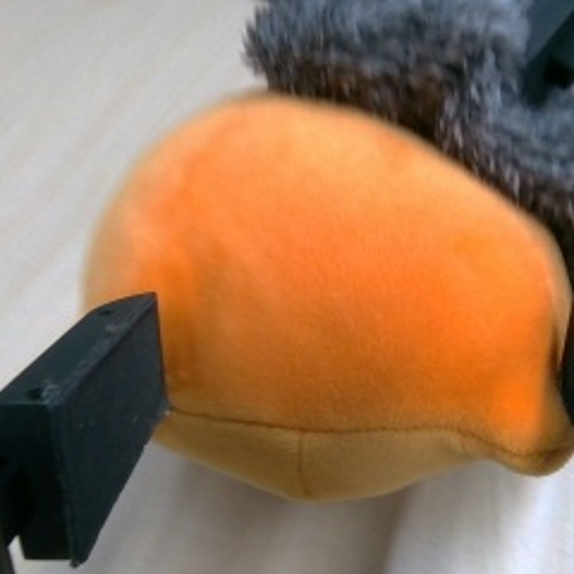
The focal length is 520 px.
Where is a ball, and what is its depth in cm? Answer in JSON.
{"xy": [336, 297], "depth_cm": 8.9}
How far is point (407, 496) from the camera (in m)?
0.176
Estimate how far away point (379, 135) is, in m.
0.104
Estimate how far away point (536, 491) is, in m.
0.181
